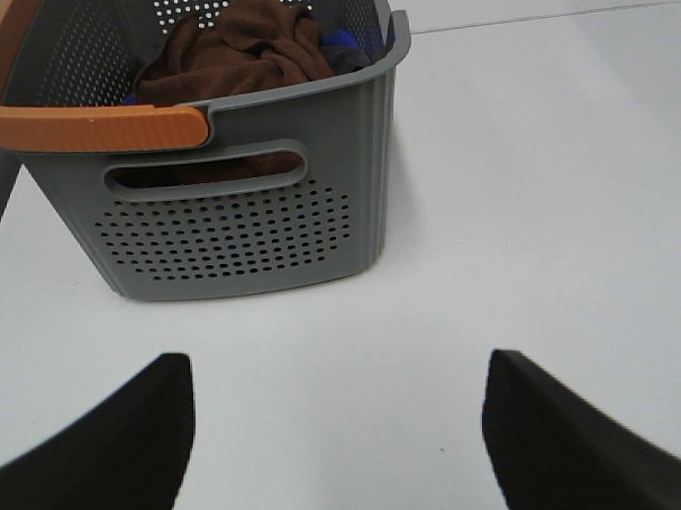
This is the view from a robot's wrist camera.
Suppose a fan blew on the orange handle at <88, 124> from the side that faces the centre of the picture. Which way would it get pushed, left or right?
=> Left.
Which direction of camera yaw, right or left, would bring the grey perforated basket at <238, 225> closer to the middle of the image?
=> Left.
